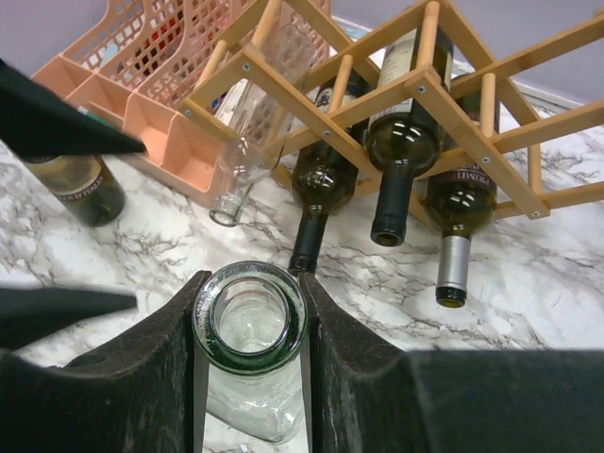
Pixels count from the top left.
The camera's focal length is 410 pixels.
point column 49, row 277 distance from point column 547, row 34 (mm)	754
point column 460, row 91 camera depth (mm)	470
closer: point column 167, row 393 or point column 93, row 423	point column 93, row 423
point column 167, row 393–point column 460, row 91 distance (mm)	477
closest to lens, point column 562, row 116 or point column 562, row 169	point column 562, row 116
